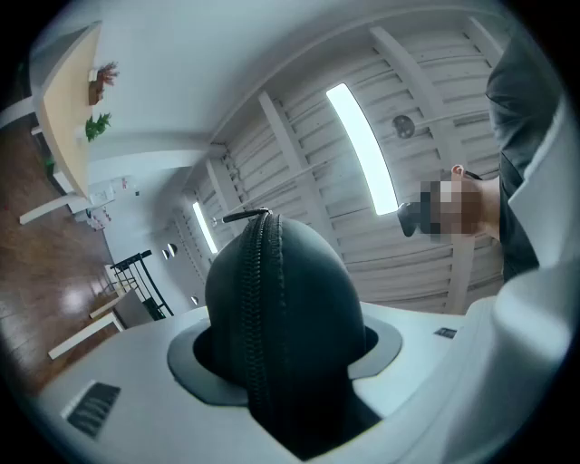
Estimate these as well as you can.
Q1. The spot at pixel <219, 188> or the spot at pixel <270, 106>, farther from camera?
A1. The spot at pixel <219, 188>, I'd say.

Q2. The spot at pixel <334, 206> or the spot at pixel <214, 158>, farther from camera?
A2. The spot at pixel <214, 158>, I'd say.

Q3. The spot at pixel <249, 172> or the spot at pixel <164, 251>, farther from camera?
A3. The spot at pixel <164, 251>, I'd say.

